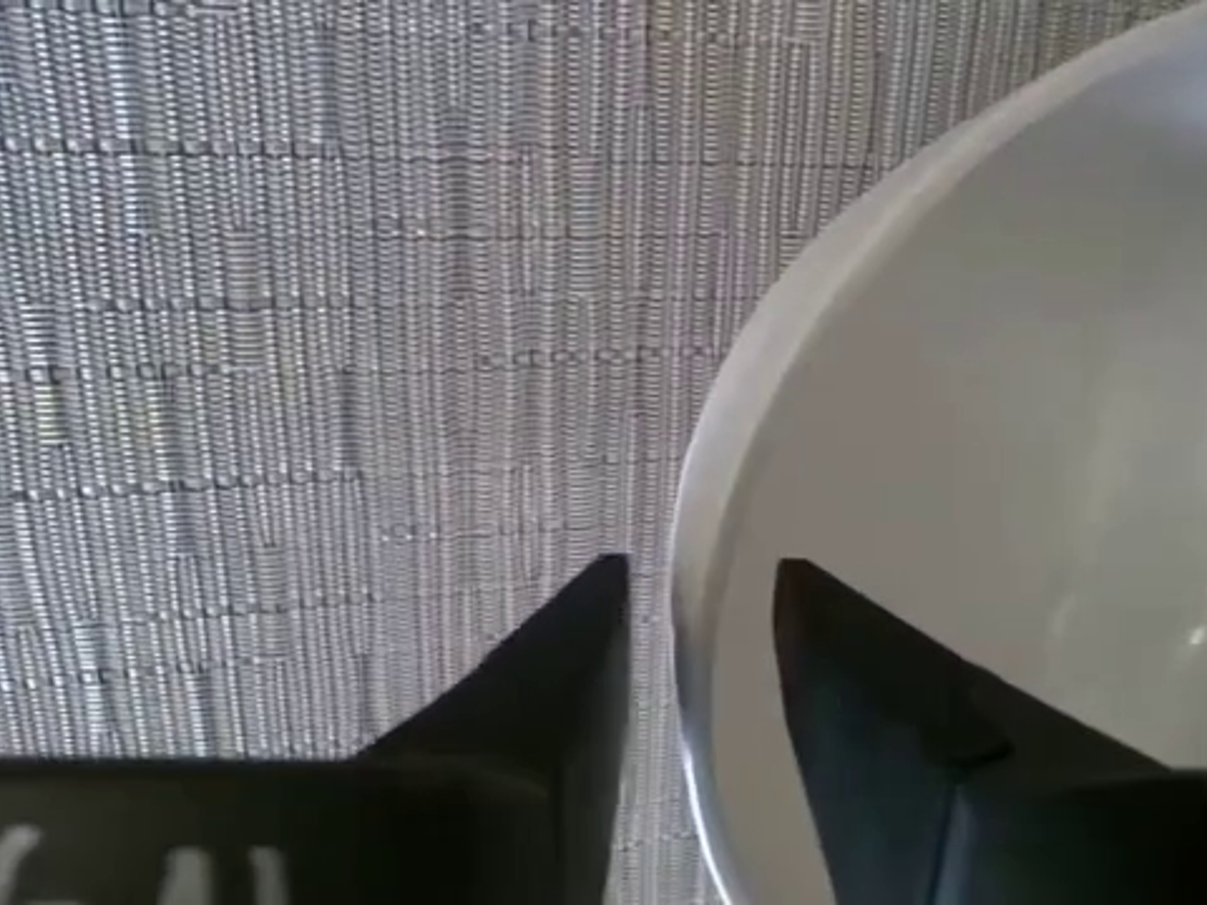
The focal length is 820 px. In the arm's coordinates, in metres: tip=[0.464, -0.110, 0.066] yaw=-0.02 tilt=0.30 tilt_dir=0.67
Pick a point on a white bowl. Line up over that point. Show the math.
White bowl: at (1095, 431)
Going straight down, the gripper lands at: (623, 504)
Offset right in the image: about 0.090 m
Offset up in the image: about 0.016 m
Image right, in the arm's axes = (cos(yaw), sin(yaw)) = (cos(-0.02), sin(-0.02)) = (1.000, -0.020)
Image up, in the arm's axes = (-sin(yaw), cos(yaw)) = (0.020, 1.000)
Move = offset right * image right + offset up * image up = 0.090 * (1.000, -0.020) + 0.016 * (0.020, 1.000) = (0.090, 0.014) m
New position = tip + move = (0.464, -0.110) + (0.090, 0.014) = (0.554, -0.096) m
Length of the move = sqrt(0.090^2 + 0.014^2) = 0.091 m
Lined up before the move (within 0.02 m)? 0.091 >= 0.02, so no
